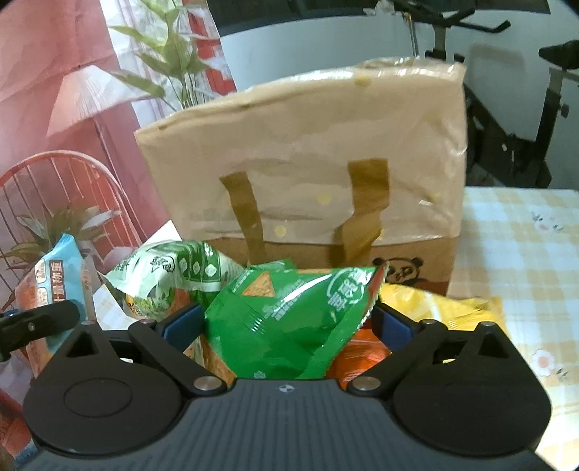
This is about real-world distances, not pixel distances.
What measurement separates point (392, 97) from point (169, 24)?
73.4 cm

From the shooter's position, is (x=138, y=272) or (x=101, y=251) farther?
(x=101, y=251)

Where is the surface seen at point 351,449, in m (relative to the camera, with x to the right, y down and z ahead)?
(0.011, 0.037, 0.036)

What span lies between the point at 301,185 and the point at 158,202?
1.722 feet

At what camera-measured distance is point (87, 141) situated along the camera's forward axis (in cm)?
42.3

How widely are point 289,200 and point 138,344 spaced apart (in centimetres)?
17.3

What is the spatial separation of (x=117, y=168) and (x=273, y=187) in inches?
18.63

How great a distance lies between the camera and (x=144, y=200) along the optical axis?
1.897 ft

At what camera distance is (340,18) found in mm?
1005

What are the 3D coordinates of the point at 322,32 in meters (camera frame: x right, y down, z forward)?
(0.173, -0.998, 1.016)

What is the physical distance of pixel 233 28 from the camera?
3.100 ft

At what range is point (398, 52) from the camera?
3.818ft

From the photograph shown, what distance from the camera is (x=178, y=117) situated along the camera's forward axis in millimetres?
208

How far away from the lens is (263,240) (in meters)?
0.258

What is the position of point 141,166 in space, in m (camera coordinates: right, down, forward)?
(-0.343, -0.173, 0.557)

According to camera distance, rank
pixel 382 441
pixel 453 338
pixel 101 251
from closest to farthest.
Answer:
1. pixel 382 441
2. pixel 453 338
3. pixel 101 251

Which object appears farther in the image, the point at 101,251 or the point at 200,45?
the point at 200,45

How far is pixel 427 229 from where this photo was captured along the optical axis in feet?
0.634

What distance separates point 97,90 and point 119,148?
0.152m

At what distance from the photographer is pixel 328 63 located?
1.093 meters

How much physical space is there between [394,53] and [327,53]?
440 mm

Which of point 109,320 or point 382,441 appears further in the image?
point 109,320

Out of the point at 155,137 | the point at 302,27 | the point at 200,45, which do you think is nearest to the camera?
the point at 155,137
